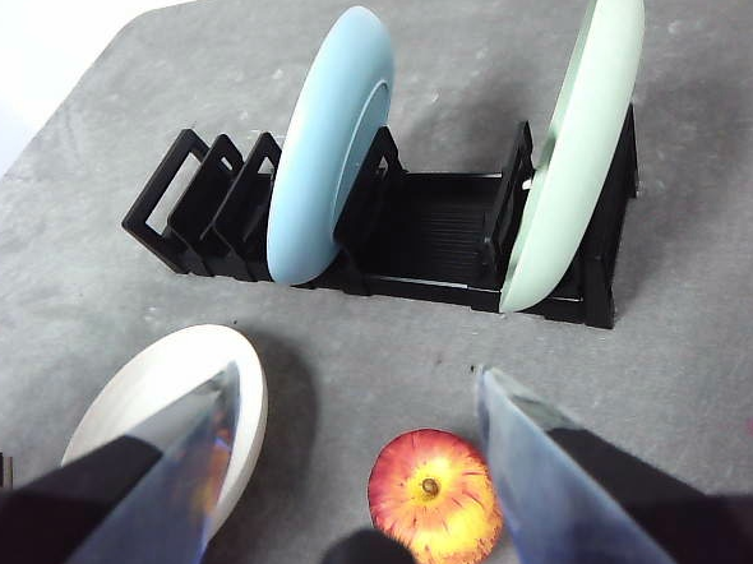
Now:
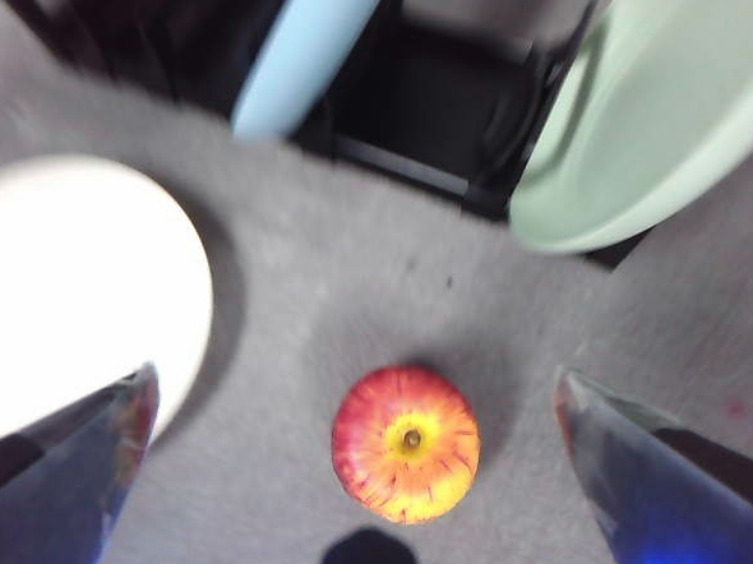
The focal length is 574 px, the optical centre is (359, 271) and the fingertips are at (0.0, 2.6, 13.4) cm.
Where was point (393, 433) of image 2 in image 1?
[414, 485]
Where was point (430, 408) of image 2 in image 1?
[441, 457]
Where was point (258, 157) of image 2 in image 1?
[312, 305]
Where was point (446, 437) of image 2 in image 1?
[456, 479]
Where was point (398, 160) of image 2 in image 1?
[413, 282]
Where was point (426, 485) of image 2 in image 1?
[442, 521]
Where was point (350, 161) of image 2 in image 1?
[381, 294]
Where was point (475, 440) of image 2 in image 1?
[483, 480]
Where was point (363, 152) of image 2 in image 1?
[387, 283]
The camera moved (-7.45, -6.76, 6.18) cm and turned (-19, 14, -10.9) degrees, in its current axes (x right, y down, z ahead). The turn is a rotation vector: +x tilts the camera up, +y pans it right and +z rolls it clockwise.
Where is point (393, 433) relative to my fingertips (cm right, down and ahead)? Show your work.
Match in image 1: (414, 485)
Lens distortion: small
Corrected for the turn = (414, 485) rotated by (19, -14, 10.9) degrees = (252, 280)
Disparity in y = 280 - 433 = -153 px
Pixels from centre = 280 - 271 = 9 px
Depth = (focal length * move down - pixels from centre * move ahead) / disparity = (574 * (-6.76) - 9 * 6.18) / (-153) = (-3880.24 - 55.62) / (-153) = -3935.86 / (-153) = 25.7 cm
Right of the camera = (x - centre x) * depth / focal length = (393 - 359) * 25.7 / 574 = 1.5 cm
Down from the camera = (y - centre y) * depth / focal length = (433 - 271) * 25.7 / 574 = 7.3 cm
From the fingertips = (right, down, depth) - fingertips = (1.5, 7.3, 25.7) - (0.0, 2.6, 13.4) = (1.5, 4.7, 12.3) cm
Is that point where the fingertips would close? no
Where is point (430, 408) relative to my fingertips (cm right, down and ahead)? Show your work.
Match in image 1: (441, 457)
Lens distortion: small
Corrected for the turn = (441, 457) rotated by (19, -14, 10.9) degrees = (282, 259)
Disparity in y = 259 - 408 = -149 px
Pixels from centre = 259 - 271 = -12 px
Depth = (focal length * move down - pixels from centre * move ahead) / disparity = (574 * (-6.76) - (-12) * 6.18) / (-149) = (-3880.24 - (-74.16)) / (-149) = -3806.08 / (-149) = 25.5 cm
Right of the camera = (x - centre x) * depth / focal length = (430 - 359) * 25.5 / 574 = 3.2 cm
Down from the camera = (y - centre y) * depth / focal length = (408 - 271) * 25.5 / 574 = 6.1 cm
From the fingertips = (right, down, depth) - fingertips = (3.2, 6.1, 25.5) - (0.0, 2.6, 13.4) = (3.2, 3.5, 12.1) cm
Is that point where the fingertips would close? no
